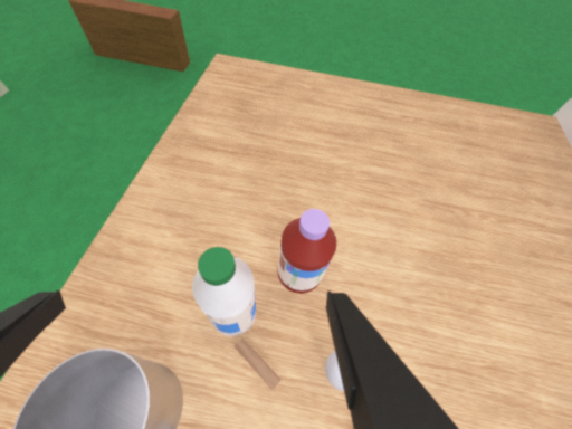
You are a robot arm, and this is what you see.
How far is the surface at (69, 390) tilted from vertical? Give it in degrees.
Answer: 0
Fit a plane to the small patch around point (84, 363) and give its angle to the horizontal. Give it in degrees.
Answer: 90
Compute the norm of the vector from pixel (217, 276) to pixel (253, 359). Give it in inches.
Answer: 6.6
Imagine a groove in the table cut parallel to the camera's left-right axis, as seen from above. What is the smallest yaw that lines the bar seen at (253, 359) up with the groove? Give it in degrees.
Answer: 43
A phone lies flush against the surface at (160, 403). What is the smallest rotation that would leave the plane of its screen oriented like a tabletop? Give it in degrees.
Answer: 90
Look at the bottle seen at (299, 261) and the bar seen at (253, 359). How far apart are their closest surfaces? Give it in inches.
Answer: 3.4
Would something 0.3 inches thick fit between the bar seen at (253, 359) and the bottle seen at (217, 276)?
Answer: No.
